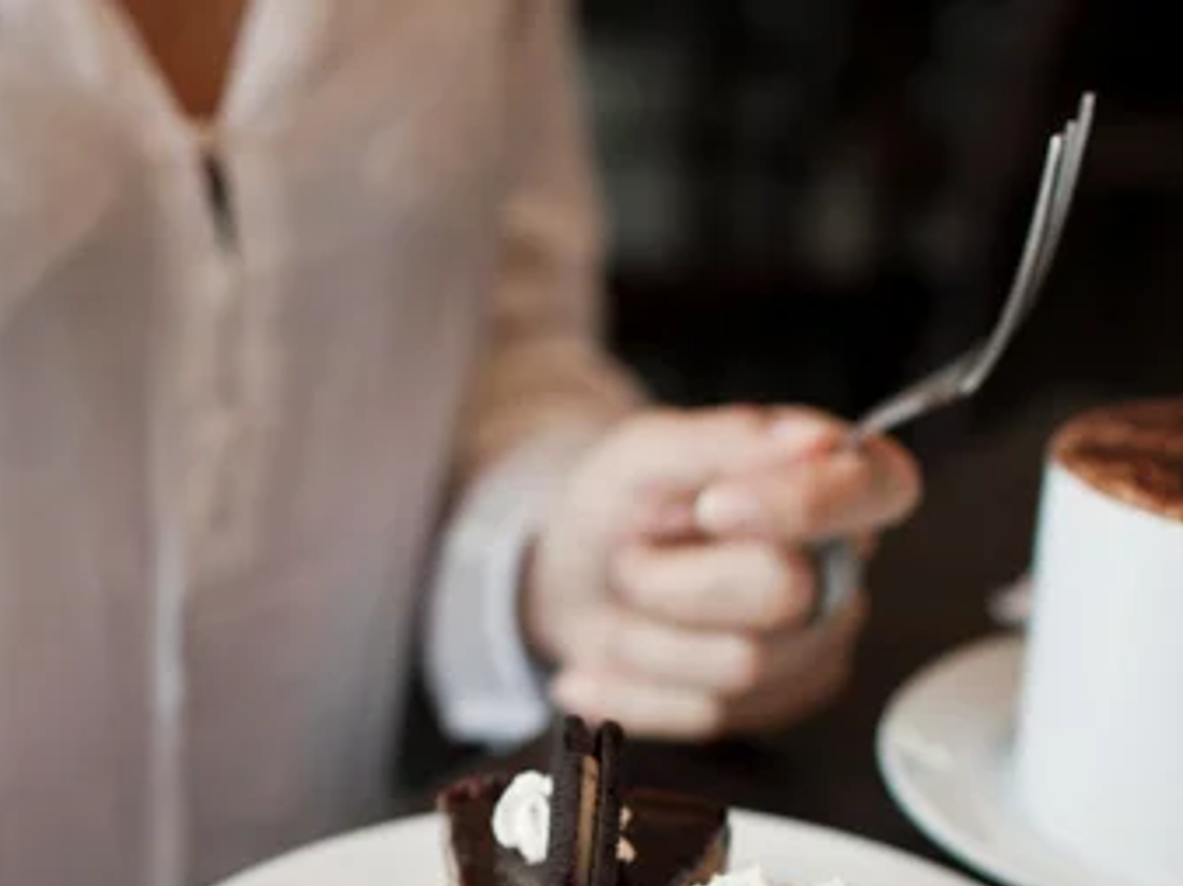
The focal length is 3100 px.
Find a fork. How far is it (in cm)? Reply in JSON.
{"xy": [971, 358], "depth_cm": 73.5}
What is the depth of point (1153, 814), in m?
0.705
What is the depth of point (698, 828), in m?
0.668
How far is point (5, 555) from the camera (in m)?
0.808
